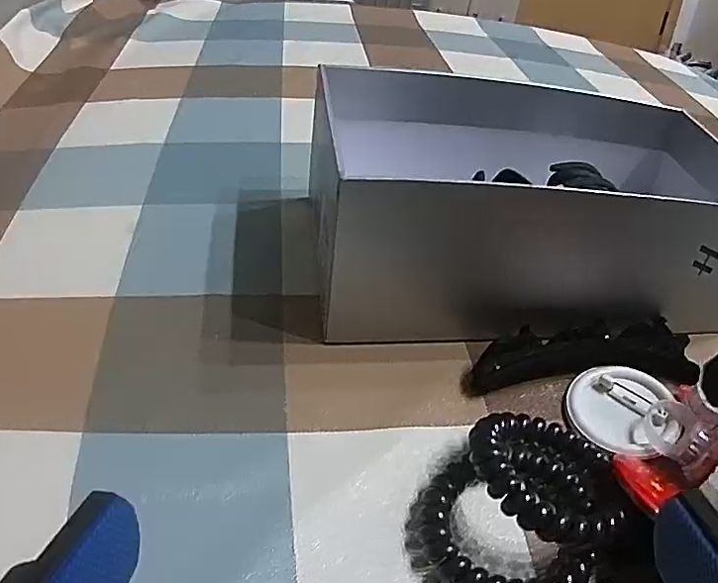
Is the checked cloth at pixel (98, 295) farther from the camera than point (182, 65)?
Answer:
No
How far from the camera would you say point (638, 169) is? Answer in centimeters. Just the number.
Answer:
28.9
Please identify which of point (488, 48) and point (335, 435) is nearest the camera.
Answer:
point (335, 435)
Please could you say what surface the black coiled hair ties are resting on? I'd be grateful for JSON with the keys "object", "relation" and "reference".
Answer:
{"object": "black coiled hair ties", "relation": "on", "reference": "checked cloth"}
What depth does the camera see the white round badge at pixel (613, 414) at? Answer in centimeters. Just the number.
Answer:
18.9
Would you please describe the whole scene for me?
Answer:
A silver-grey box without a lid stands on a checked cloth in brown, blue and white, with some dark items visible inside it. In front of it, towards the lower right, are a black claw-like hair clip, black coiled hair ties, a round white badge with its pin side up, and some clear and red items. Two blue-padded gripper fingers show at the bottom corners.
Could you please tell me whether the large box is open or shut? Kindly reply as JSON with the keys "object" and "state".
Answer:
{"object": "large box", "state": "open"}
